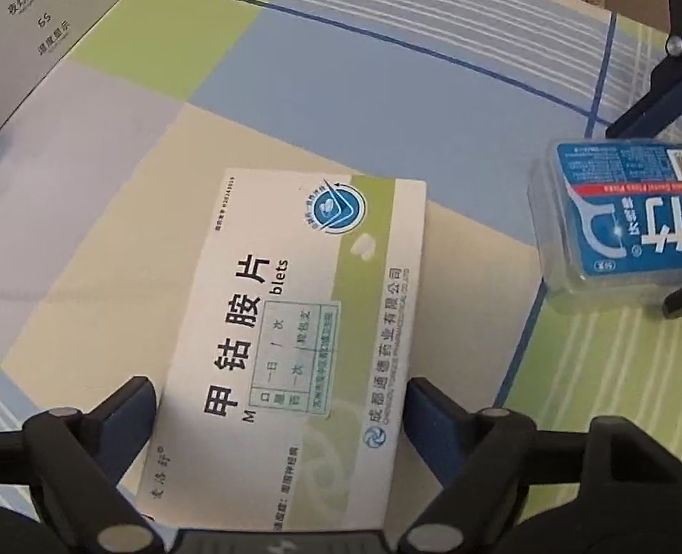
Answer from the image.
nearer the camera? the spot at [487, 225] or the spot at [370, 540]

The spot at [370, 540]

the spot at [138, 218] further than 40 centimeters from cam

Nope

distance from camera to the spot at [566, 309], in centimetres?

17.4 centimeters

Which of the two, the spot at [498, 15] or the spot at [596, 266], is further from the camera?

The spot at [498, 15]

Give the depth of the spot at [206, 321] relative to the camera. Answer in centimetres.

16.3 centimeters

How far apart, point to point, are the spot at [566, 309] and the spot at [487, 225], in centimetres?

4.3 centimeters

